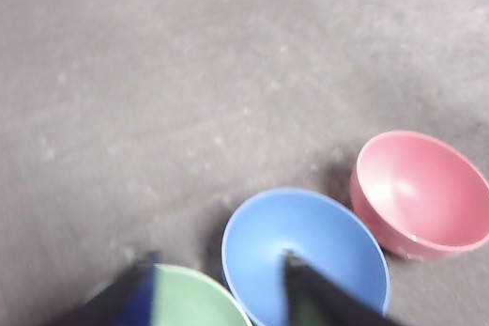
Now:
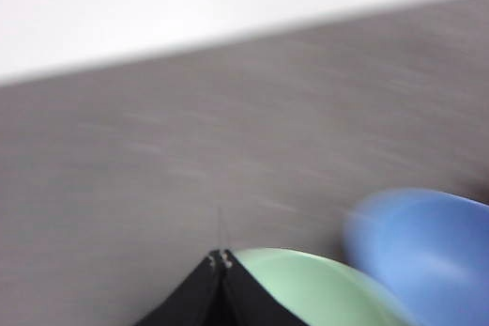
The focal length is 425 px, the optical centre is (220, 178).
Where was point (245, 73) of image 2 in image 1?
[121, 26]
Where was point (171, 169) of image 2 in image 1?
[43, 152]
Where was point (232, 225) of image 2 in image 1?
[115, 217]
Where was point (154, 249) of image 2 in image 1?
[31, 252]
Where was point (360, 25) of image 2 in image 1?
out of view
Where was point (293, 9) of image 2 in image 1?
out of view
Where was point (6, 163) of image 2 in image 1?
out of view
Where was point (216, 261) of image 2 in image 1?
on the gripper
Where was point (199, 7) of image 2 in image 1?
out of view
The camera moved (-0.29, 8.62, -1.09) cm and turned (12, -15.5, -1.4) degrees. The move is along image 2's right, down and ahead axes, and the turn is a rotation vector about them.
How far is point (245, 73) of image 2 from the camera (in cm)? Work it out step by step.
Match in image 1: (121, 26)
Lens distortion: small
Without the rotation = (121, 26) rotated by (-12, 15.5, 1.4) degrees = (242, 123)
Shift in y = 123 - 73 = 50 px
Pixels from centre = 123 - 178 = -55 px
Depth = (focal length × move down - pixels from centre × move ahead) / shift = (425 × 8.62 - (-55) × (-1.09)) / 50 = (3663.5 - 59.95) / 50 = 3603.55 / 50 = 72.1 cm
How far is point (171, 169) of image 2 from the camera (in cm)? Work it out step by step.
Match in image 1: (43, 152)
Lens distortion: small
Without the rotation = (43, 152) rotated by (-12, 15.5, 1.4) degrees = (166, 238)
Shift in y = 238 - 169 = 69 px
Pixels from centre = 238 - 178 = 60 px
Depth = (focal length × move down - pixels from centre × move ahead) / shift = (425 × 8.62 - 60 × (-1.09)) / 69 = (3663.5 - (-65.4)) / 69 = 3728.9 / 69 = 54.0 cm
